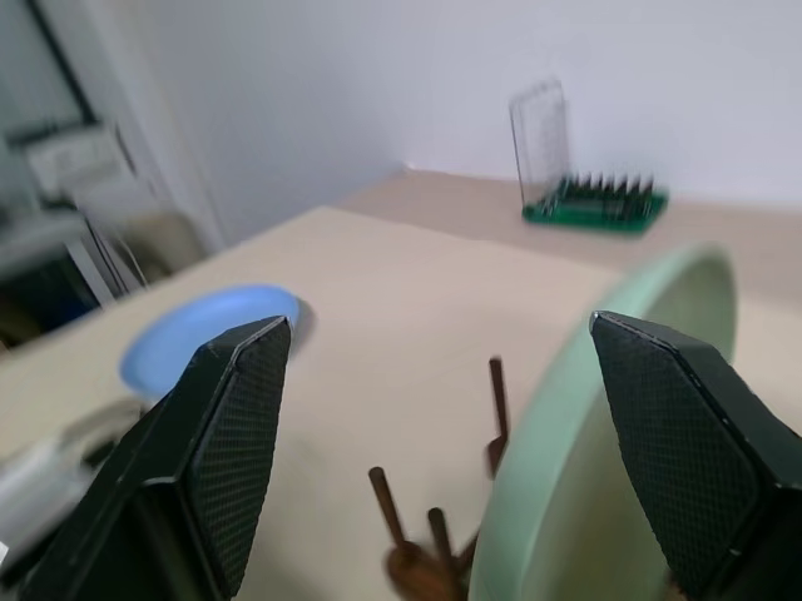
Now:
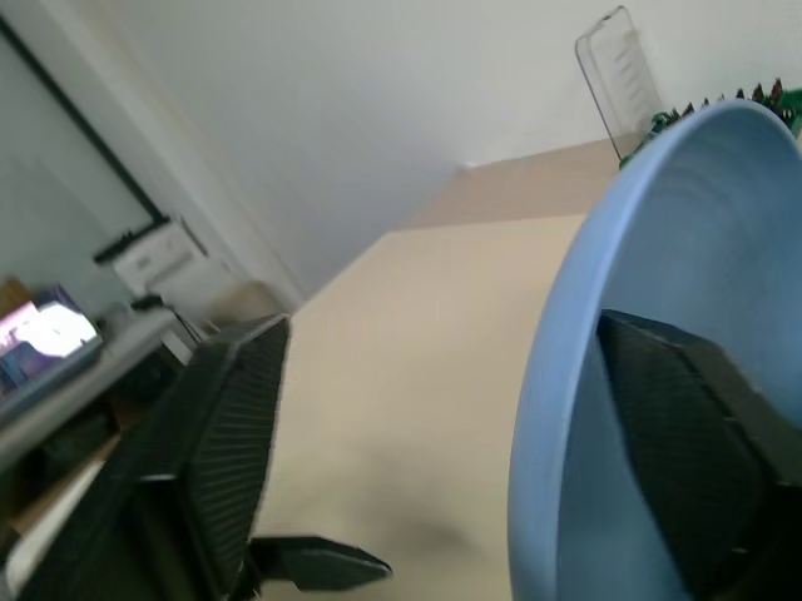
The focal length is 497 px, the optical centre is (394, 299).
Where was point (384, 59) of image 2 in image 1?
[356, 47]
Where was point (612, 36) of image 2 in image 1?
[543, 102]
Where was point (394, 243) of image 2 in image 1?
[321, 218]
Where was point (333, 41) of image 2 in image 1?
[314, 14]
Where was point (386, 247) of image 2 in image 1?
[314, 220]
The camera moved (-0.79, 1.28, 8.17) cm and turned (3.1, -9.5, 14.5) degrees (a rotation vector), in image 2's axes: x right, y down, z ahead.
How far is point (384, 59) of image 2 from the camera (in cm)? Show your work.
Match in image 1: (356, 47)
Lens distortion: small
Corrected for the turn = (356, 47) rotated by (-3.1, 9.5, -14.5) degrees = (381, 88)
Disparity in y = 88 - 59 = 29 px
Pixels from centre = 88 - 299 = -211 px
Depth = (focal length × move down - pixels from centre × move ahead) / disparity = (497 × 1.28 - (-211) × 8.17) / 29 = (636.16 - (-1723.87)) / 29 = 2360.03 / 29 = 81.4 cm
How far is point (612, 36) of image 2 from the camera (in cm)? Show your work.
Match in image 1: (543, 102)
Lens distortion: small
Corrected for the turn = (543, 102) rotated by (-3.1, 9.5, -14.5) degrees = (579, 80)
Disparity in y = 80 - 36 = 44 px
Pixels from centre = 80 - 299 = -219 px
Depth = (focal length × move down - pixels from centre × move ahead) / disparity = (497 × 1.28 - (-219) × 8.17) / 44 = (636.16 - (-1789.23)) / 44 = 2425.39 / 44 = 55.1 cm
